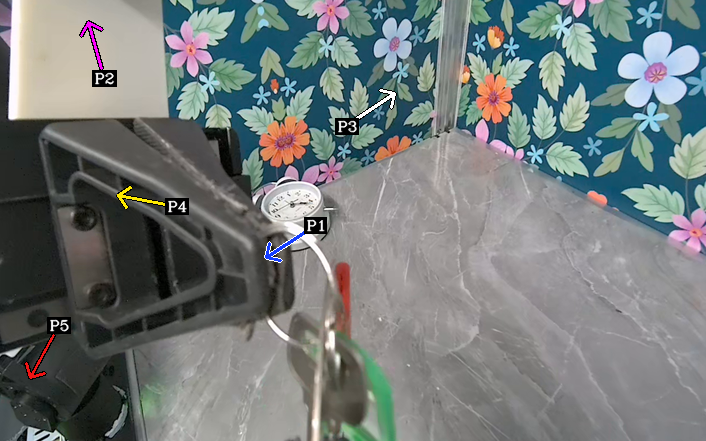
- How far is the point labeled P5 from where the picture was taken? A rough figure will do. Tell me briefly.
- The point labeled P5 sits about 29 centimeters away.
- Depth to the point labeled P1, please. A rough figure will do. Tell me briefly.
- Around 7 centimeters.
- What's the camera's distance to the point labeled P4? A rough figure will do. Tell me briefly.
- It's 9 centimeters away.
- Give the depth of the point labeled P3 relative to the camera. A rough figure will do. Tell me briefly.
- It's 83 centimeters away.
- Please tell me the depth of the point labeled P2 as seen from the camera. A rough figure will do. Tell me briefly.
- The depth is 11 centimeters.
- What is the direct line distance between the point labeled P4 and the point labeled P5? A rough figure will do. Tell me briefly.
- The distance is about 32 centimeters.
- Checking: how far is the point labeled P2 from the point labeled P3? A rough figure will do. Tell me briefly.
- Just about 76 centimeters.
